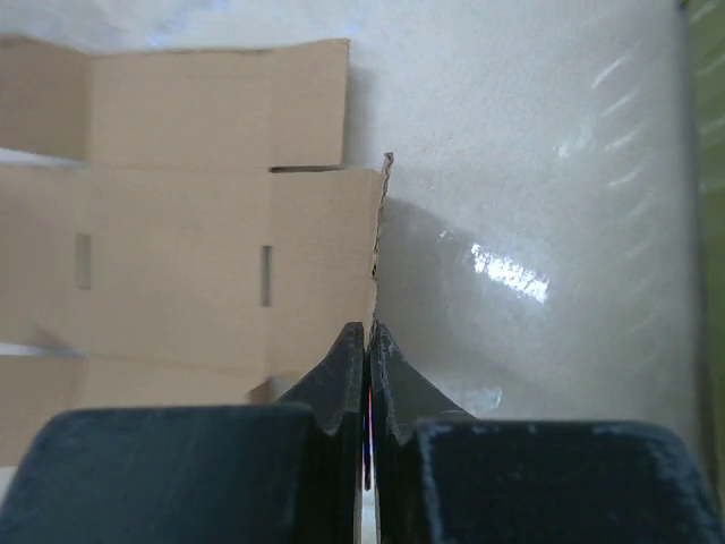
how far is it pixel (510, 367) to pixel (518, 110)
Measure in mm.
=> Looks like 119 millimeters.
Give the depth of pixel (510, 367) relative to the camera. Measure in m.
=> 0.209 meters, roughly.
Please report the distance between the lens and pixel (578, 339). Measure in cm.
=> The depth is 20.4 centimeters.
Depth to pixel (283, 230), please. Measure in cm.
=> Somewhere near 21.2 centimeters.
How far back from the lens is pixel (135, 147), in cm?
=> Approximately 22.6 centimeters.
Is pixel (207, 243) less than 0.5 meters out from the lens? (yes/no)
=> Yes
